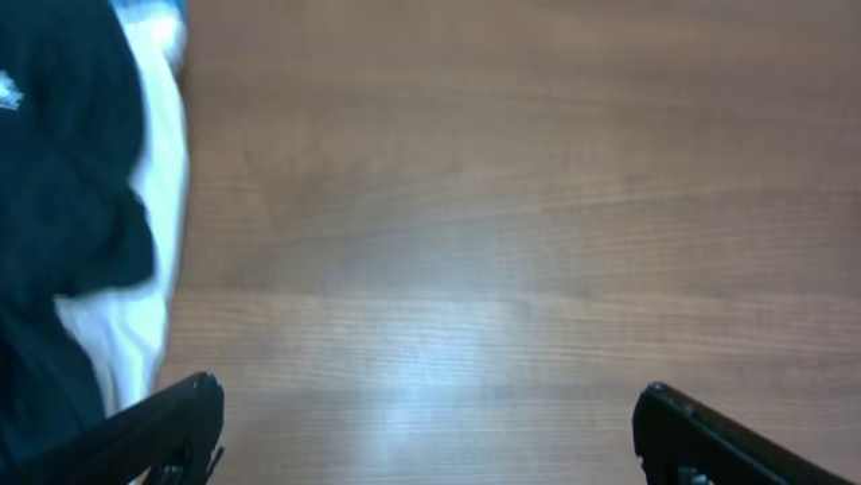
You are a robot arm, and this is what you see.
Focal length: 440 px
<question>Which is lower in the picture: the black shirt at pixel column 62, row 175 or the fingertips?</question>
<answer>the fingertips</answer>
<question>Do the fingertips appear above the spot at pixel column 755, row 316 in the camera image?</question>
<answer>no</answer>
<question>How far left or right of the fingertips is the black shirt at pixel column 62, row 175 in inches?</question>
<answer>left: 10 inches</answer>
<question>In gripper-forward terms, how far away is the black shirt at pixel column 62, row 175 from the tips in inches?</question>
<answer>around 8 inches</answer>
